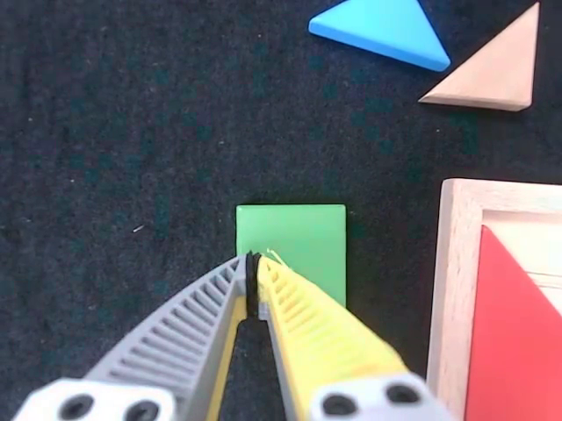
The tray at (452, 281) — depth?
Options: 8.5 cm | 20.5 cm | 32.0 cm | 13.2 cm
13.2 cm

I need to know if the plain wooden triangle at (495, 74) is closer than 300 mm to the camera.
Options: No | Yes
Yes

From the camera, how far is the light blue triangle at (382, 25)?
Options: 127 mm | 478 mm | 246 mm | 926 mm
127 mm

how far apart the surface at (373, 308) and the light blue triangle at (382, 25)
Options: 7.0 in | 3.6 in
3.6 in

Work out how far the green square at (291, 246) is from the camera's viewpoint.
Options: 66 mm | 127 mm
127 mm

